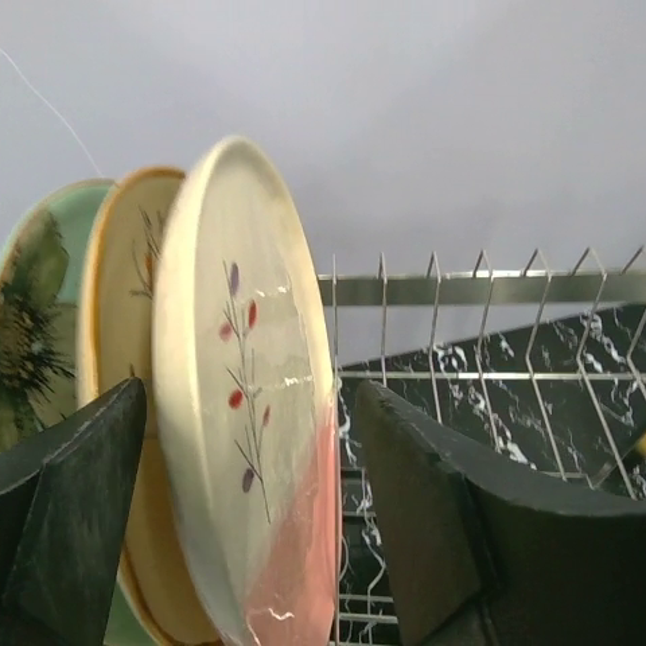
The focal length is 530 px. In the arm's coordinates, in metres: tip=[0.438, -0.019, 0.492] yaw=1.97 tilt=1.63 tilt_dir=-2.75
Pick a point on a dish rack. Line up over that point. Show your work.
Dish rack: pixel (643, 283)
Spot straight below the gripper: (272, 482)
Offset right in the picture ≈ 0.224 m
Offset up in the picture ≈ 0.154 m
Picture right, in the arm's axes = (cos(yaw), sin(yaw)) = (cos(1.97), sin(1.97)) = (-0.389, 0.921)
Picture up, in the arm's axes = (-sin(yaw), cos(yaw)) = (-0.921, -0.389)
Move = offset right · picture right + offset up · picture up = 0.224 · (-0.389, 0.921) + 0.154 · (-0.921, -0.389) = (-0.229, 0.146) m
Goal = tip + move = (0.438, -0.019) + (-0.229, 0.146) = (0.209, 0.127) m
Distance to move = √((-0.229)² + 0.146²) = 0.272 m
Already lined up (within 0.02 m)? 0.272 ≥ 0.02, so no
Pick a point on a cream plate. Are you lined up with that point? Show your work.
Cream plate: pixel (242, 384)
Spot straight below the gripper: (272, 482)
Offset right in the picture ≈ -0.007 m
Offset up in the picture ≈ 0.020 m
Picture right, in the arm's axes = (cos(yaw), sin(yaw)) = (cos(1.97), sin(1.97)) = (-0.389, 0.921)
Picture up, in the arm's axes = (-sin(yaw), cos(yaw)) = (-0.921, -0.389)
Move = offset right · picture right + offset up · picture up = -0.007 · (-0.389, 0.921) + 0.020 · (-0.921, -0.389) = (-0.016, -0.014) m
Goal = tip + move = (0.438, -0.019) + (-0.016, -0.014) = (0.422, -0.033) m
Distance to move = √((-0.016)² + (-0.014)²) = 0.021 m
Lined up (within 0.02 m)? 0.021 ≥ 0.02, so no
